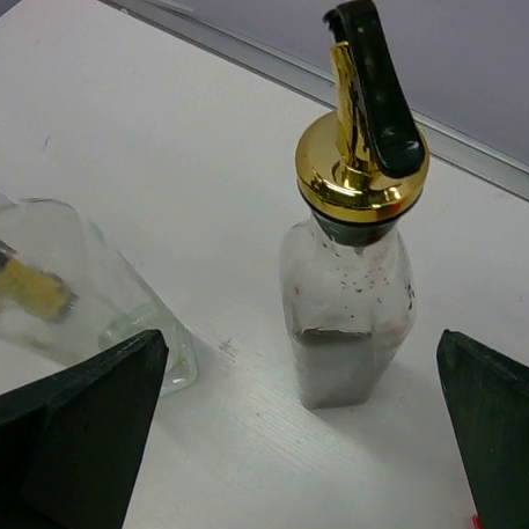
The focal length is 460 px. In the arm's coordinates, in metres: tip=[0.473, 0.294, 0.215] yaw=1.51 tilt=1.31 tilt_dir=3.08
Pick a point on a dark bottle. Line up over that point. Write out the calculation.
Dark bottle: at (346, 289)
Where the gripper would land: (307, 427)
Gap right in the picture ≈ 0.016 m
Gap up in the picture ≈ 0.017 m
Picture right, in the arm's axes = (cos(yaw), sin(yaw)) = (cos(1.51), sin(1.51)) = (0.061, 0.998)
Picture up, in the arm's axes = (-sin(yaw), cos(yaw)) = (-0.998, 0.061)
Move = gap right · picture right + gap up · picture up = 0.016 · (0.061, 0.998) + 0.017 · (-0.998, 0.061) = (-0.016, 0.017) m
Goal = tip + move = (0.473, 0.294) + (-0.016, 0.017) = (0.457, 0.311) m
Distance to move = √((-0.016)² + 0.017²) = 0.023 m
Lined up to begin with (within 0.02 m)? 0.023 ≥ 0.02, so no
